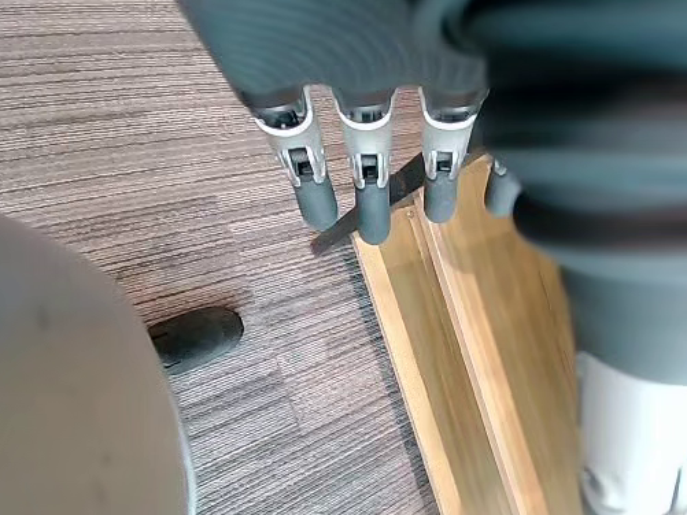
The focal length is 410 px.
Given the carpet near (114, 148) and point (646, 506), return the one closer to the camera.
point (646, 506)
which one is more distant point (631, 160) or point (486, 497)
point (486, 497)
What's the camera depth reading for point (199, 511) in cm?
50.4 cm
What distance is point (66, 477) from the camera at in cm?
11.0 cm
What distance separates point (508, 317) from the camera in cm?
35.8 cm
